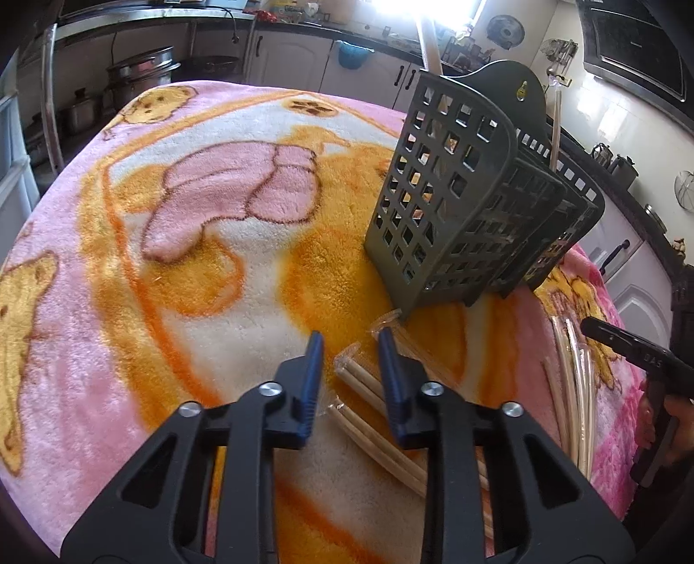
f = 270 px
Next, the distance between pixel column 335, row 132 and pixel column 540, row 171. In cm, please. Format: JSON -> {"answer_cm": 27.4}
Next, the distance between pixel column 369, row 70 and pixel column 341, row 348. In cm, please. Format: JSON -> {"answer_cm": 144.6}
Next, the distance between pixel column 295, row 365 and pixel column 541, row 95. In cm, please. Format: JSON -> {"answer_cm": 24.0}
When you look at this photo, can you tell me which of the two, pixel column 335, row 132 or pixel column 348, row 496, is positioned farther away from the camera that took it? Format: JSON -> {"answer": "pixel column 335, row 132"}
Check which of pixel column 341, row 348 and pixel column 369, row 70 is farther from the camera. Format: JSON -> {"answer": "pixel column 369, row 70"}
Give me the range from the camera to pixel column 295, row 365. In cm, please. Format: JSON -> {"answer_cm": 9.5}
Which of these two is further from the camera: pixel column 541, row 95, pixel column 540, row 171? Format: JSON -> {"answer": "pixel column 541, row 95"}
